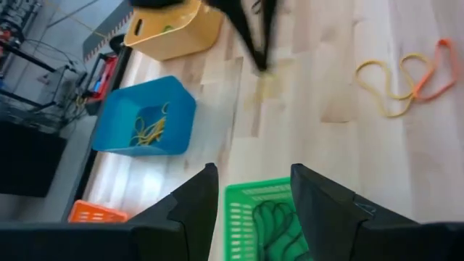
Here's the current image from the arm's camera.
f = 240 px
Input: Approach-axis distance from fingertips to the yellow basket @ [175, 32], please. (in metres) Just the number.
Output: 0.357
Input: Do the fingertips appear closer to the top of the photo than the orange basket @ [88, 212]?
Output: Yes.
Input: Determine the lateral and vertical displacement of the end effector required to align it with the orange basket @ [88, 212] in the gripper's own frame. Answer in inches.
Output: left: 10.9; down: 8.9
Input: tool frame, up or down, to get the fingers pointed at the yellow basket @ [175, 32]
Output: up
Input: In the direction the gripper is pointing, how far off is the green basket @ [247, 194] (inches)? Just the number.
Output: 5.7
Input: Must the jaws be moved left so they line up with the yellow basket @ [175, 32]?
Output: Yes.
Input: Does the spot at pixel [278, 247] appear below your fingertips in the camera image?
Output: Yes.
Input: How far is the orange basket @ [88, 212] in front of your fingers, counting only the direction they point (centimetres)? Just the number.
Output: 24.9
